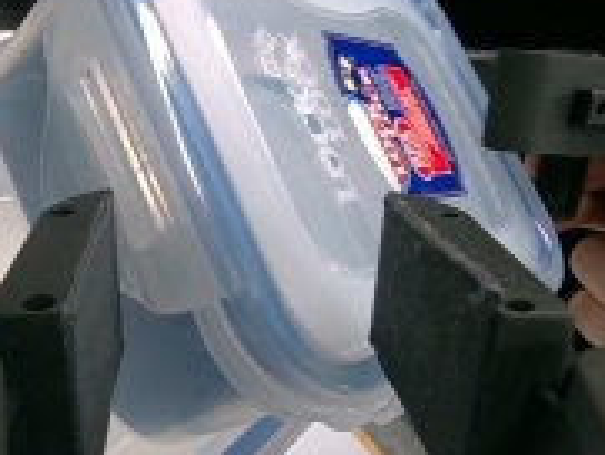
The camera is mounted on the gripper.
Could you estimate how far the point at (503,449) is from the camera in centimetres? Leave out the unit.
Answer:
8.2
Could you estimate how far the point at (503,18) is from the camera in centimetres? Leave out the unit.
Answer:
117.3
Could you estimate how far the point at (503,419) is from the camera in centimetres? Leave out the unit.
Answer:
8.1
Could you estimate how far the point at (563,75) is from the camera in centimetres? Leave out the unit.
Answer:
17.9
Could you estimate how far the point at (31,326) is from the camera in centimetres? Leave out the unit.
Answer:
7.4
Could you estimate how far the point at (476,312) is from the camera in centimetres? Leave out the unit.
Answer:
8.0
